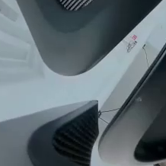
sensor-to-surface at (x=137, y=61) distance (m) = 1.21
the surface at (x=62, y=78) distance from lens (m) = 1.63
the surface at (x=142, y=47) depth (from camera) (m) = 1.25
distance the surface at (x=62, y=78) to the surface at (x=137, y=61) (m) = 0.97
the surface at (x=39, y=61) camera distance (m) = 1.74
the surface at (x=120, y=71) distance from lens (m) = 1.36
